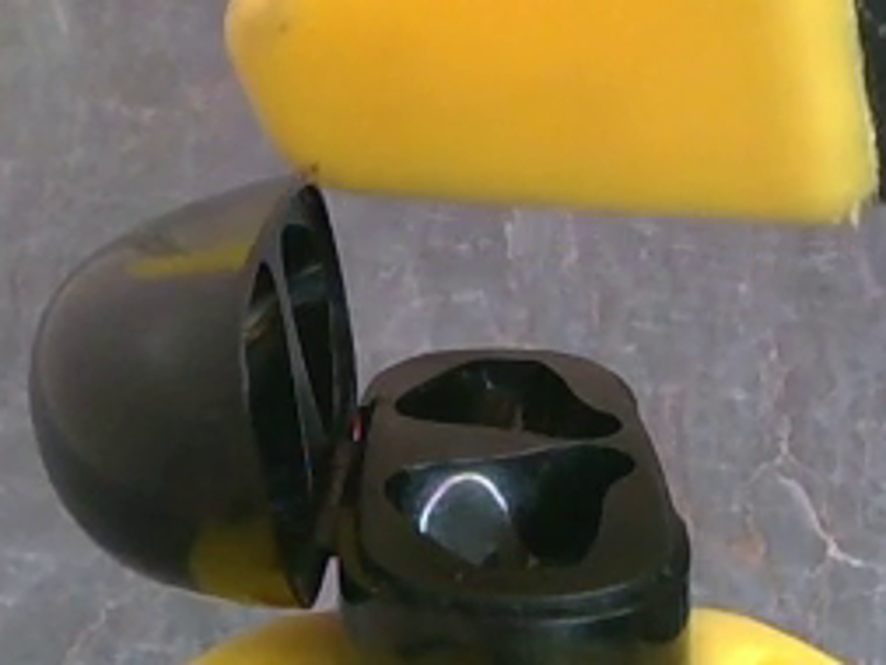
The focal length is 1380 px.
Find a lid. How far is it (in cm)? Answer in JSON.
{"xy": [197, 355], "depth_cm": 7.2}
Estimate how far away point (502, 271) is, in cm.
52.6
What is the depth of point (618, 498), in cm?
8.2
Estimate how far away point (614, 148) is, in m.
0.09
